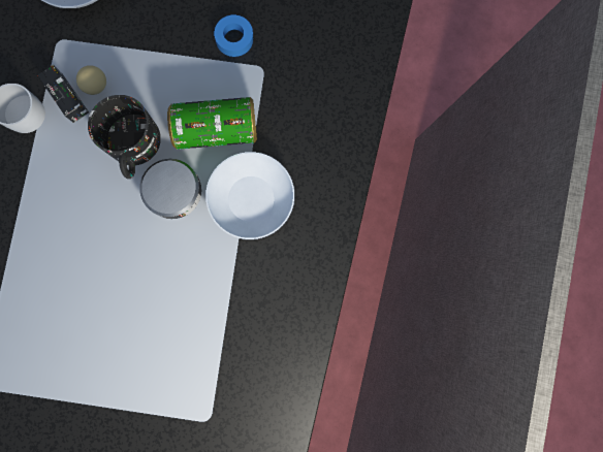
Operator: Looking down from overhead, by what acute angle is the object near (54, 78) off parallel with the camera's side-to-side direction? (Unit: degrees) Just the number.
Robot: 54
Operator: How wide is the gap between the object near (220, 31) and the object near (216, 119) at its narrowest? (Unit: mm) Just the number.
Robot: 86
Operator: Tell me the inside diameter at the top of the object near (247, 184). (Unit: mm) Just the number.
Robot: 122
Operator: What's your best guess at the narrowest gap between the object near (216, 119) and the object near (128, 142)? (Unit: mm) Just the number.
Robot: 23
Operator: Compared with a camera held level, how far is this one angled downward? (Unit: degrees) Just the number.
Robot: 83
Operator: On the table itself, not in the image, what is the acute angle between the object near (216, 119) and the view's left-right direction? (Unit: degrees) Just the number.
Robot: 6
